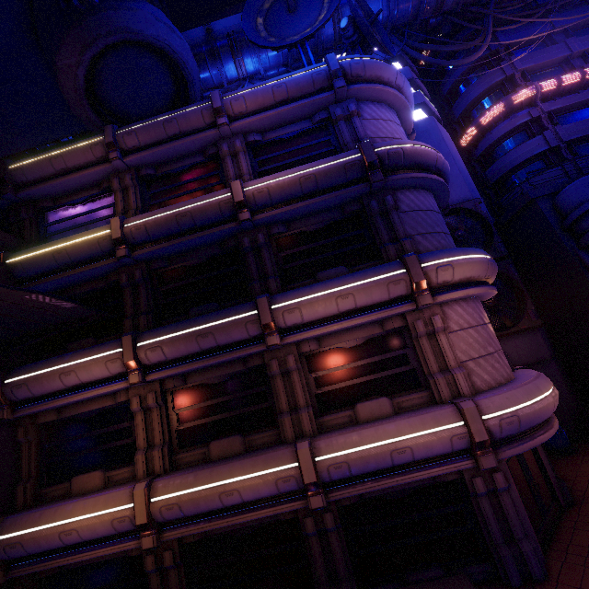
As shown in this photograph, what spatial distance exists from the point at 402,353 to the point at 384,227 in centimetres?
458

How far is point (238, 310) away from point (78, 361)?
5.85 m

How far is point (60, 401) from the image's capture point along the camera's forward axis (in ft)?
33.4

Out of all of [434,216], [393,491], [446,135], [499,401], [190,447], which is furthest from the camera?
[446,135]

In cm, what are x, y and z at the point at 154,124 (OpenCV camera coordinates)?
(-592, -716, 1241)

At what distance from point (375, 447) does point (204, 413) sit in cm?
585

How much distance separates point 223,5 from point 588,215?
4837 centimetres

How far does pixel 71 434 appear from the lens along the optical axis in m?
10.8

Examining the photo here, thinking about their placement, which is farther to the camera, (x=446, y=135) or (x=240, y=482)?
(x=446, y=135)

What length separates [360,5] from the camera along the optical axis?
14.3 m

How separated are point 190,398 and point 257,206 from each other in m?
7.45

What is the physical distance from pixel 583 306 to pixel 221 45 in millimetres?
29671

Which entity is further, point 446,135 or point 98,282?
point 446,135

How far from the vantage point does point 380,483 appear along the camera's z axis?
8.36m

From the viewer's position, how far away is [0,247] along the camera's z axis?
1181 cm

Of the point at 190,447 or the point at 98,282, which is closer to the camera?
the point at 190,447

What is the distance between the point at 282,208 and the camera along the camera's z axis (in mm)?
11016

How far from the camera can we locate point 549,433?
879 centimetres

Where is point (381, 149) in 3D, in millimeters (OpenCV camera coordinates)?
(3188, -5314, 10797)

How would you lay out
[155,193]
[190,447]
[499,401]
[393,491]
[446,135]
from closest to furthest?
[499,401] < [393,491] < [190,447] < [155,193] < [446,135]

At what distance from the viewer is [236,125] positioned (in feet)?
40.5

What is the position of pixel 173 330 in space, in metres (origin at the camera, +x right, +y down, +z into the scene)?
(-4.11, 1.23, 9.99)

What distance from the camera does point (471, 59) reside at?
72.6 ft
